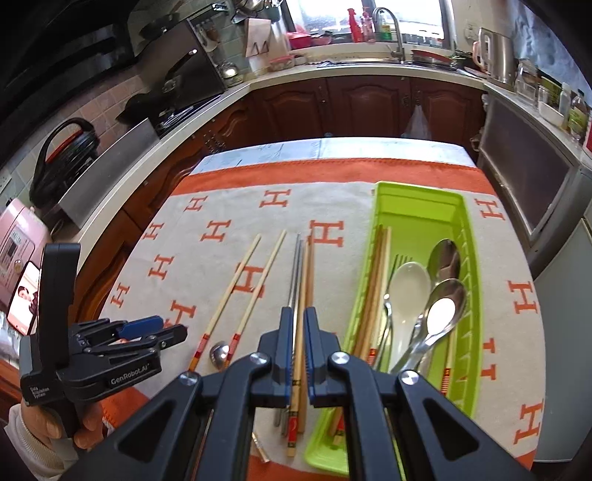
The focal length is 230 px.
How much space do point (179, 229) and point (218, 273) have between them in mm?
155

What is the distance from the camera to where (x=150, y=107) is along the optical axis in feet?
1.89

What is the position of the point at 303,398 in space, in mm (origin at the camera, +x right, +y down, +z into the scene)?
(6, 127, 173)

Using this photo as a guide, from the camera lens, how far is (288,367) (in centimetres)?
7.6

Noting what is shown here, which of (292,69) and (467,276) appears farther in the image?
(292,69)

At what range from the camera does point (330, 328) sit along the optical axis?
21.5 cm

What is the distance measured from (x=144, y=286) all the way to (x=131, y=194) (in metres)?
0.28

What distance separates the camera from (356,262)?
253 mm

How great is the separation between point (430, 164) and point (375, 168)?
10.9 centimetres

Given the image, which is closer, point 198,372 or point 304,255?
point 198,372

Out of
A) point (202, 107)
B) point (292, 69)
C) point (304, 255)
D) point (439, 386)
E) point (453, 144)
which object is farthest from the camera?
point (292, 69)

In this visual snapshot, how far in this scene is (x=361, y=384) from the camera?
0.209 ft

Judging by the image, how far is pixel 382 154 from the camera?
384mm

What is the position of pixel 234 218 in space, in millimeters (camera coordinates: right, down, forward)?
(-99, -59, 350)

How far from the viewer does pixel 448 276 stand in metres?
0.19

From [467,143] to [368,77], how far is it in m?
0.56

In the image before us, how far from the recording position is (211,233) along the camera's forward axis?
342mm

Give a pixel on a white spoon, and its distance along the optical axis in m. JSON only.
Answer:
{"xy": [407, 285], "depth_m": 0.198}
